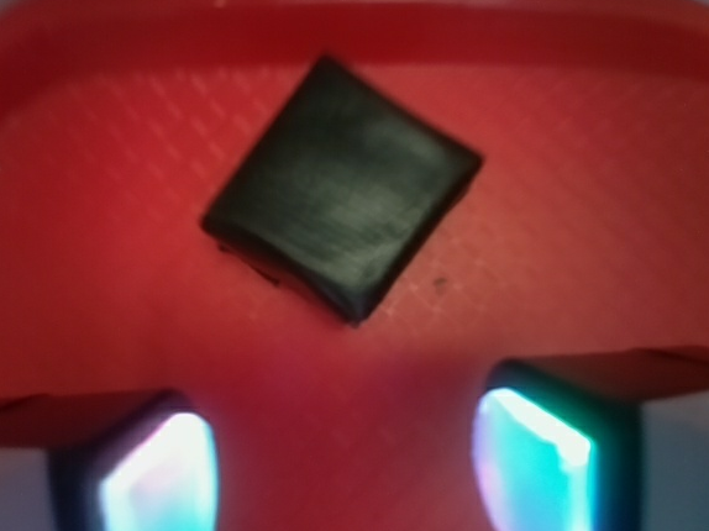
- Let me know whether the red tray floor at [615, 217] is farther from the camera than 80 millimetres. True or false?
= True.
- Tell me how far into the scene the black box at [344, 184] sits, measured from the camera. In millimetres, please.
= 92
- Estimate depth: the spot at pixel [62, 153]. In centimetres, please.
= 10.1
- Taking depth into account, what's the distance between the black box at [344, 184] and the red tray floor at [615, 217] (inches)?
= 2.8
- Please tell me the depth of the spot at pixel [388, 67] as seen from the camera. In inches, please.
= 4.1
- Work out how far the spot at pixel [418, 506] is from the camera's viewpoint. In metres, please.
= 0.097
